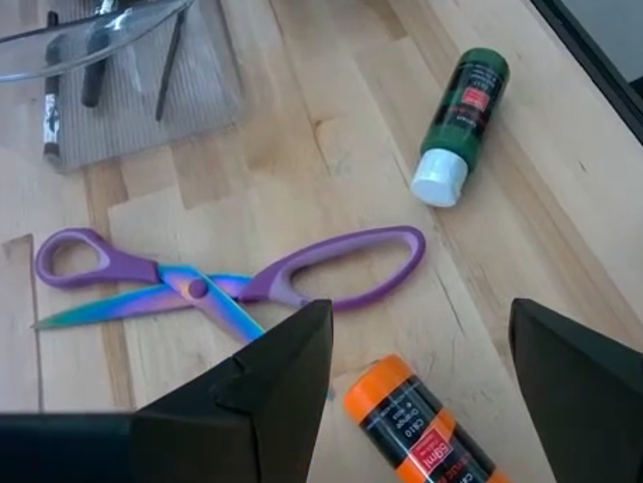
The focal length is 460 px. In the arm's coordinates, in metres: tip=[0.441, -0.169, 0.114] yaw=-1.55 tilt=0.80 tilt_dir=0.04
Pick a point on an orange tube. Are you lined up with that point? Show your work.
Orange tube: pixel (414, 428)
Spot straight below the gripper: (411, 378)
Error right in the picture ≈ 0.001 m
Error up in the picture ≈ -0.020 m
Picture right, in the arm's axes = (cos(yaw), sin(yaw)) = (cos(-1.55), sin(-1.55)) = (0.021, -1.000)
Picture up, in the arm's axes = (-sin(yaw), cos(yaw)) = (1.000, 0.021)
Move = error right × picture right + error up × picture up = 0.001 × (0.021, -1.000) + (-0.020) × (1.000, 0.021) = (-0.020, -0.001) m
New position = tip + move = (0.441, -0.169) + (-0.020, -0.001) = (0.421, -0.170) m
Distance to move = √((-0.020)² + (-0.001)²) = 0.02002 m
Lined up (within 0.02 m)? 0.02002 ≥ 0.02, so no
